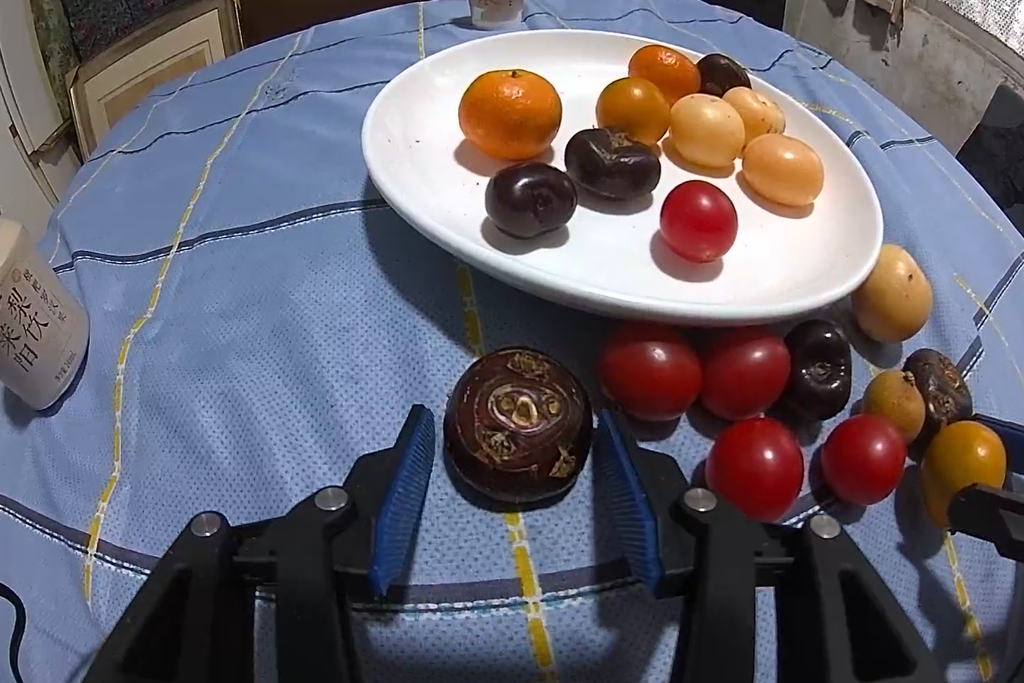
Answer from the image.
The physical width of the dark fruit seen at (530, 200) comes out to 3.3cm.
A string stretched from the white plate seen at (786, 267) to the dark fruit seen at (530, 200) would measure 11.1cm.
